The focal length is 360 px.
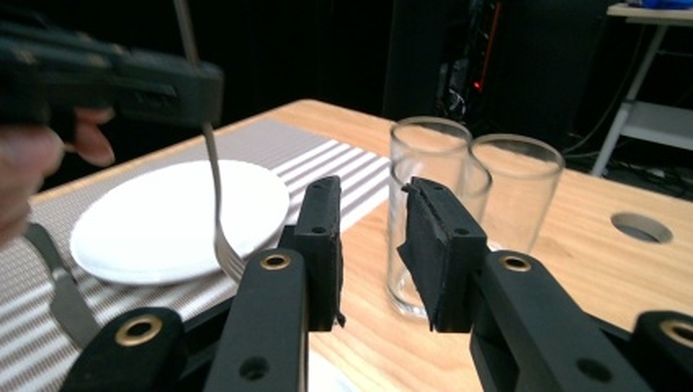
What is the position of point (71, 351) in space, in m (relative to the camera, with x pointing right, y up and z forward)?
(-0.188, -0.107, 0.242)

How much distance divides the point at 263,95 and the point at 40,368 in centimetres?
134.4

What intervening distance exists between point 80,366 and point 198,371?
0.017 m

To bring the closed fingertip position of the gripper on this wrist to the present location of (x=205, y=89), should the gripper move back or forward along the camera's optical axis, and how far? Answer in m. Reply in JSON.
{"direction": "forward", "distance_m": 0.042}

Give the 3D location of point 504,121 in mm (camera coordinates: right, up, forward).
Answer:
(821, 389, 1819)

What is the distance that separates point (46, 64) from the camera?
0.399ft

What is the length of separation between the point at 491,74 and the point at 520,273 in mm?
2032

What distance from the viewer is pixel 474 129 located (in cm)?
192.7

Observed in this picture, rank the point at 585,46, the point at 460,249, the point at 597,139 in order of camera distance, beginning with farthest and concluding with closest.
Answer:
the point at 597,139
the point at 585,46
the point at 460,249

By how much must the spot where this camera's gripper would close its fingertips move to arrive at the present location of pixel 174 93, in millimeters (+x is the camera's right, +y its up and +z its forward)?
(-82, 52, 38)

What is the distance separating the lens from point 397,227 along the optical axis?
9.05 inches

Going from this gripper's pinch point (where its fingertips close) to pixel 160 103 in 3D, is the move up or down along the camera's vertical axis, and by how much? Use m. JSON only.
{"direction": "up", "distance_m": 0.048}

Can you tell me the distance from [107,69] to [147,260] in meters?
0.220

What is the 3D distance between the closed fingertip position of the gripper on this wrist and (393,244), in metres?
0.135

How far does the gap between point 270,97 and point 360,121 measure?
39.05 inches

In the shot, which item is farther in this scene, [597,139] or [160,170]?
[597,139]

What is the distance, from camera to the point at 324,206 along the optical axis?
0.288 ft

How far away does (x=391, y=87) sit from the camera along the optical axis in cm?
149.1

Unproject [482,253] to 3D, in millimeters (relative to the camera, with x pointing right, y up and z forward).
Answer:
(30, -12, 76)

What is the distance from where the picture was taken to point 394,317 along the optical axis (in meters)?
0.264

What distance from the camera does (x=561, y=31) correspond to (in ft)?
4.595

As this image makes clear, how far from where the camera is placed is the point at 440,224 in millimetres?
84

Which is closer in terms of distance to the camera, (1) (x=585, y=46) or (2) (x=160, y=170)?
(2) (x=160, y=170)

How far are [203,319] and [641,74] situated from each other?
1.780m

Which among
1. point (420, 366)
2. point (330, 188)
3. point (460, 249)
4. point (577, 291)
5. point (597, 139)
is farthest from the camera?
point (597, 139)

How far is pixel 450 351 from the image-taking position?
240mm

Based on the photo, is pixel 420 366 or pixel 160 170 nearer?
pixel 420 366
